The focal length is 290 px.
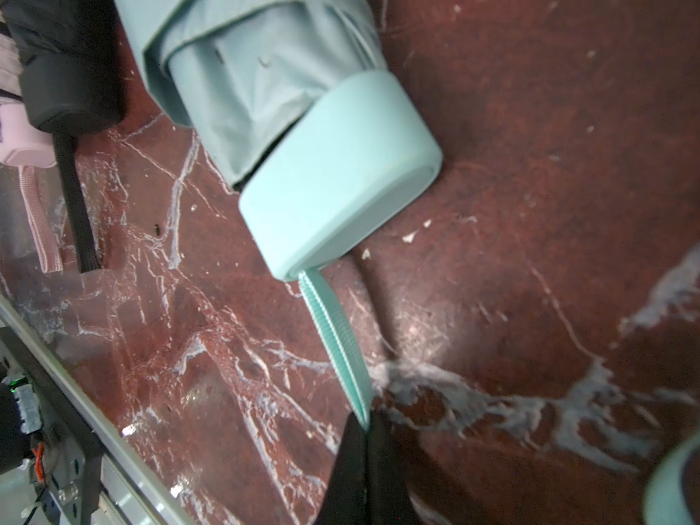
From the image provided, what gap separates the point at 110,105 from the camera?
154 mm

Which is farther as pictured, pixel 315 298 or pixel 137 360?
pixel 137 360

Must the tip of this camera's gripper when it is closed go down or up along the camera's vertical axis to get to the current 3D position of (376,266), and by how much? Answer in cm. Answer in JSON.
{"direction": "up", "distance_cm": 4.8}

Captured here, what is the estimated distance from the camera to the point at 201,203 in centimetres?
13.6

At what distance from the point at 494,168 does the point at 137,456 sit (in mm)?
246

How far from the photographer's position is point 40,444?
24.0 centimetres

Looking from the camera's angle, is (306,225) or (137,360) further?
(137,360)

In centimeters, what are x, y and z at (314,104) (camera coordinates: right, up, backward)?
(-0.8, 3.2, -6.5)

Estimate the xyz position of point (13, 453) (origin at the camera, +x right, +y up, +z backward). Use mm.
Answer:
(-254, -135, -238)

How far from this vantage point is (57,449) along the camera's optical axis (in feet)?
0.755

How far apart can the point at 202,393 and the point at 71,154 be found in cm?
15.1

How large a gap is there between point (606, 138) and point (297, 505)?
0.501 feet

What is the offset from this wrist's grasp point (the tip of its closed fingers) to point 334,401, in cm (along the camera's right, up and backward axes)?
(-1.1, 0.3, -1.1)

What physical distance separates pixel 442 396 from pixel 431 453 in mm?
18

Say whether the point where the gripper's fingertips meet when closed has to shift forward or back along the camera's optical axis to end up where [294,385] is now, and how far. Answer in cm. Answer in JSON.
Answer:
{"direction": "forward", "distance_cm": 2.1}

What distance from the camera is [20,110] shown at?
6.83 inches

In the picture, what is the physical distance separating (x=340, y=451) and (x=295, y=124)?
0.076 metres

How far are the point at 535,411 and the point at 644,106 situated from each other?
0.069 metres

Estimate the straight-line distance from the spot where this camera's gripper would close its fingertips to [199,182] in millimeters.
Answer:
117

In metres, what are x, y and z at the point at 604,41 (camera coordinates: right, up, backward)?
(0.055, 0.044, -0.060)

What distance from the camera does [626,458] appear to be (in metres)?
0.065

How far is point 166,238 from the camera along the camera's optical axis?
0.152m

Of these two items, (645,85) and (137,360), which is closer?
(645,85)

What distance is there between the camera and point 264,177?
0.072 m

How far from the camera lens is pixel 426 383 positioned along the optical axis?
0.088 metres
